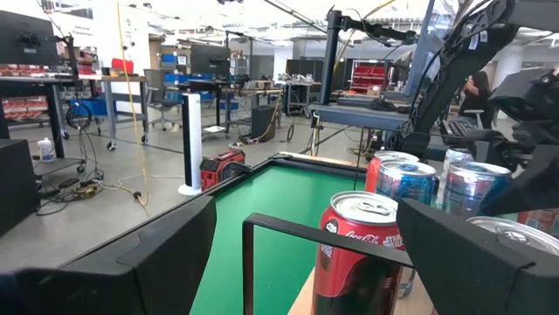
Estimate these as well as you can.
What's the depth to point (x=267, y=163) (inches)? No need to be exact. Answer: 33
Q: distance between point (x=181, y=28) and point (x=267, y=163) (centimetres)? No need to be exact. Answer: 466
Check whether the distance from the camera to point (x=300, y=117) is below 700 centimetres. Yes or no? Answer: Yes.
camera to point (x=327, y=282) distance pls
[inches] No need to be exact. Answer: 8
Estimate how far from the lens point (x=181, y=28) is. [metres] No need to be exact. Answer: 4.63
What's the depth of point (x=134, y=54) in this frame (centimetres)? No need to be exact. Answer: 425
